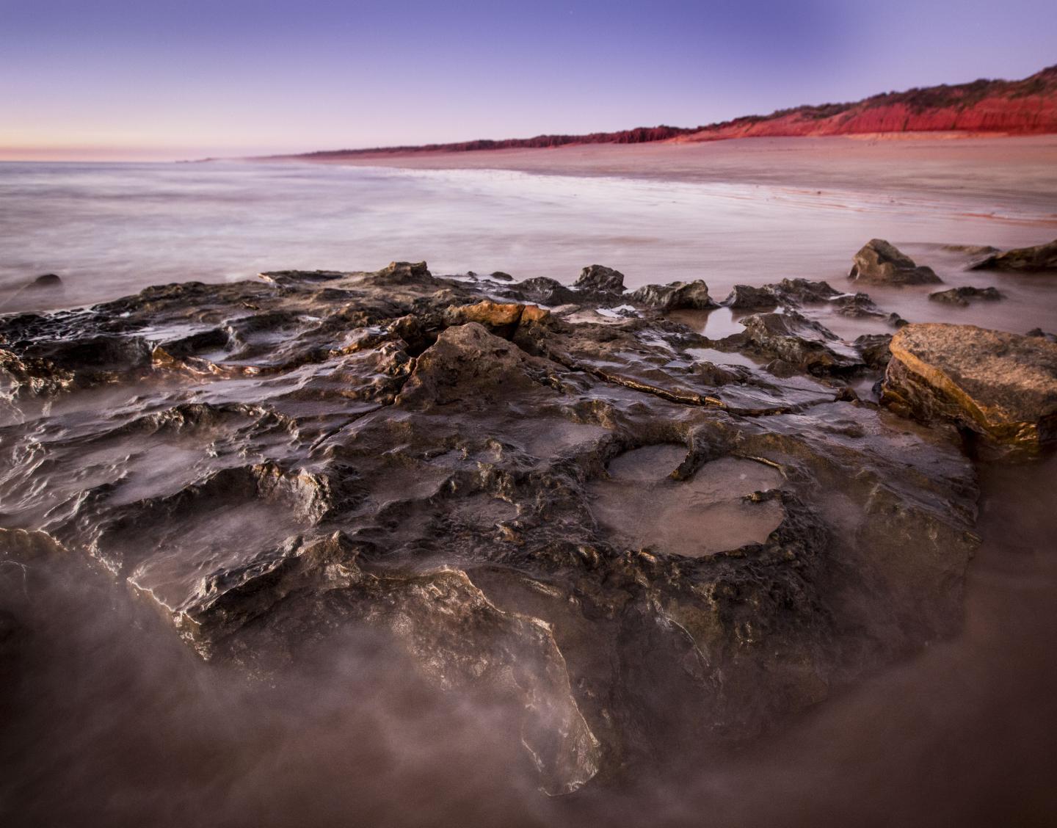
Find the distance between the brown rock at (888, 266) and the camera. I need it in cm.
453.3 cm
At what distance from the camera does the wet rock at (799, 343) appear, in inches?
116.3 in
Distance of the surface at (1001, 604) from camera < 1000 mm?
no
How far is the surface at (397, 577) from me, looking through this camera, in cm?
170.7 cm
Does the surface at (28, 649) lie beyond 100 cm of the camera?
yes
